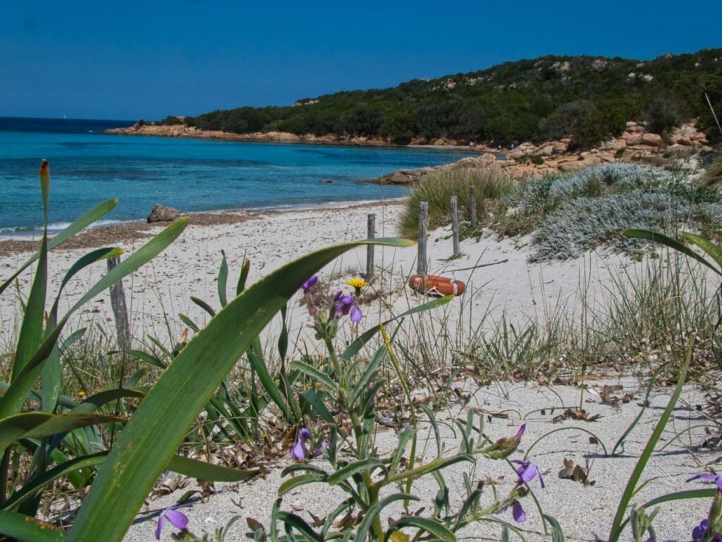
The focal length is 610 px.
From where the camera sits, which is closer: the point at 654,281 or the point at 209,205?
the point at 654,281

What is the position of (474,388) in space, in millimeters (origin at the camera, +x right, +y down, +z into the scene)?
(407, 422, 2189)

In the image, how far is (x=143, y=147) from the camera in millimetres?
54312

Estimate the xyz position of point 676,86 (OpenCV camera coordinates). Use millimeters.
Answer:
(16783, -9807, 32375)

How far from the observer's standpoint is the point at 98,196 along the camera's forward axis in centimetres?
2152

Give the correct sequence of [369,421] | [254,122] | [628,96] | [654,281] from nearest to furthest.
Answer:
1. [369,421]
2. [654,281]
3. [628,96]
4. [254,122]

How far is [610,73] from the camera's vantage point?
66.8 meters

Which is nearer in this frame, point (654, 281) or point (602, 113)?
point (654, 281)

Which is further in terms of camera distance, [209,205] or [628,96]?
[628,96]

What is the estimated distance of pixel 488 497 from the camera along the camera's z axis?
1321 mm

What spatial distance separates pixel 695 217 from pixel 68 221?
47.9 feet

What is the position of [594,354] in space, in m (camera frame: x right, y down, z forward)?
(0.98, 0.35, 2.55)

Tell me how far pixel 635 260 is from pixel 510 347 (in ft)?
16.5

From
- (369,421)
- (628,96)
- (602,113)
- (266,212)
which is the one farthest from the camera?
(628,96)

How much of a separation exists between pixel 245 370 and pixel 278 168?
116 feet

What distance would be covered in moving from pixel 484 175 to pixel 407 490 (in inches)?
467

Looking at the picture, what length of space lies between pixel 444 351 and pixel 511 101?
68.7 meters

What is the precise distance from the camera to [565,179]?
1154 cm

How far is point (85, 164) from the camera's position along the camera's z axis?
3462cm

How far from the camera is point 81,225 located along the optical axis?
1301 millimetres

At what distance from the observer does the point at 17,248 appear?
1220 centimetres

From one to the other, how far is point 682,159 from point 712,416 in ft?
48.8

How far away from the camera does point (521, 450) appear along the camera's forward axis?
5.10 ft
